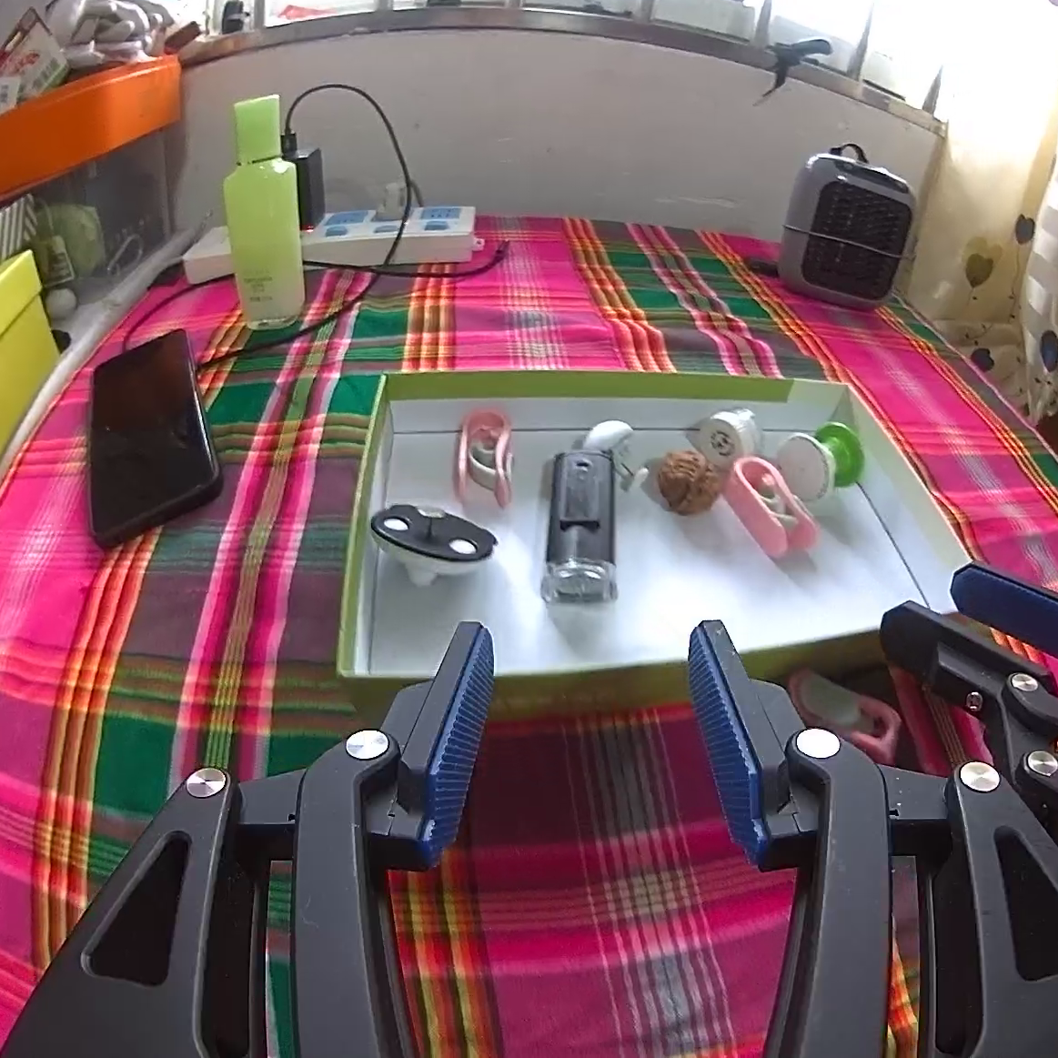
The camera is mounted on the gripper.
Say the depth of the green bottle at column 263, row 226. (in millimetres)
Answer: I'd estimate 273 mm.
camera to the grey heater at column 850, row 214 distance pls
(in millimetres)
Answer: Looks like 394 mm.
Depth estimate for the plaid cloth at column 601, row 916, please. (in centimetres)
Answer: Looks like 13.0 cm.
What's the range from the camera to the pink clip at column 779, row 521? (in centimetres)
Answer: It's about 23.3 cm away.
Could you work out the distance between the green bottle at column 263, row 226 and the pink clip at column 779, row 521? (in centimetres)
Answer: Roughly 33.5 cm.
